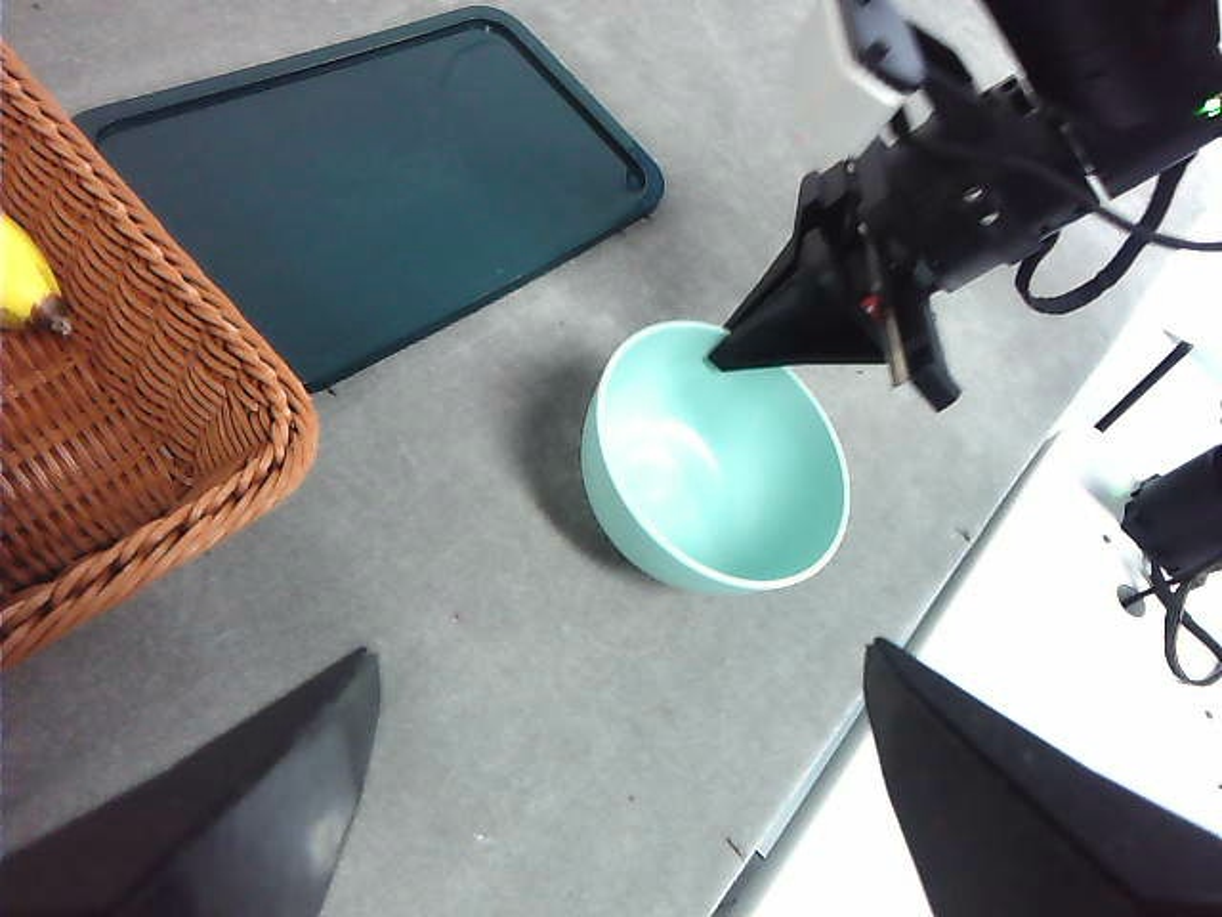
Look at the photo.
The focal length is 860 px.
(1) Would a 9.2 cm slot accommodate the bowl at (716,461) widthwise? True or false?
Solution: false
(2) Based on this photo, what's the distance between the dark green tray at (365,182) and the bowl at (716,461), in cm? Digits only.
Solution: 21.9
